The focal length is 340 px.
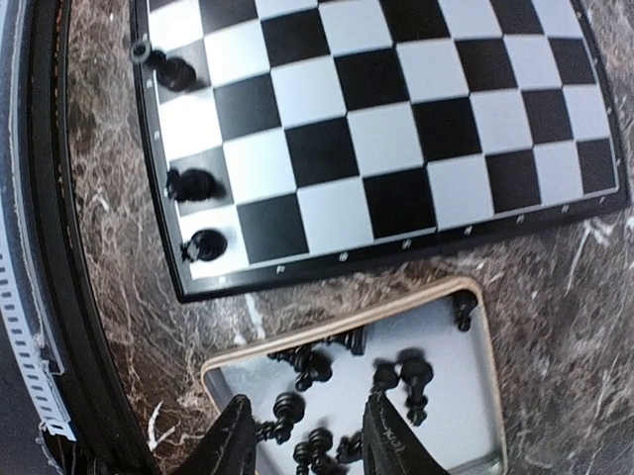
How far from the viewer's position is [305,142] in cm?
15.9

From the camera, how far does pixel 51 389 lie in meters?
0.212

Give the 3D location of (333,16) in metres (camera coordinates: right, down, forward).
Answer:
(0.013, -0.114, 0.148)

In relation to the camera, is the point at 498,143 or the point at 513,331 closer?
the point at 498,143

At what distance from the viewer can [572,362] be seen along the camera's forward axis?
0.581 ft

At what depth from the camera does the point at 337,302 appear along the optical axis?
0.185 meters

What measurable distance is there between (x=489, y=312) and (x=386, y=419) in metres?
0.135

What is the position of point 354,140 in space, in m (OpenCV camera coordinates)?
(0.022, -0.047, 0.157)

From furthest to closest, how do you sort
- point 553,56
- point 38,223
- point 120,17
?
point 38,223 → point 120,17 → point 553,56

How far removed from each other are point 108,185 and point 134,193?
0.85 inches

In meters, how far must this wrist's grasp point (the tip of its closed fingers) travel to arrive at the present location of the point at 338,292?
0.095

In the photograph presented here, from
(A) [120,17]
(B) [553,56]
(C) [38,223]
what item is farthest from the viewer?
(C) [38,223]

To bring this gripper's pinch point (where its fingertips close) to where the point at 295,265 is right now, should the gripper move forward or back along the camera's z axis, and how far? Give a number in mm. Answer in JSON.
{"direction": "forward", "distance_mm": 74}

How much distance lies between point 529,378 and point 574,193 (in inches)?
4.86

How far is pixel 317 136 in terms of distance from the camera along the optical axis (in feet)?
0.518

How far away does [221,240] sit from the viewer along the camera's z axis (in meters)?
0.169

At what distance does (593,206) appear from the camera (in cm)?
14.8

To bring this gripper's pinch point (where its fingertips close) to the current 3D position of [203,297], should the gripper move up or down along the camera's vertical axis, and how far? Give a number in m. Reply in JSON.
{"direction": "up", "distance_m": 0.020}

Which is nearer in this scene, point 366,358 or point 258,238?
point 258,238

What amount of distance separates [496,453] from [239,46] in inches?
12.45

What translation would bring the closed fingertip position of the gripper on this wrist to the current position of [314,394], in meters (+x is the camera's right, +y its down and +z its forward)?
(0.004, 0.044, 0.100)

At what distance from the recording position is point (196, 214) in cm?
16.8

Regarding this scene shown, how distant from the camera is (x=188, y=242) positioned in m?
0.143

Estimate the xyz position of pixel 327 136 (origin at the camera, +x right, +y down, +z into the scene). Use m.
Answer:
(0.009, -0.049, 0.157)

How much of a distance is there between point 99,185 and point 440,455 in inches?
11.68

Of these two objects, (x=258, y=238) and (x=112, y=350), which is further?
(x=112, y=350)

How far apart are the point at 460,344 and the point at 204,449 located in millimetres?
165
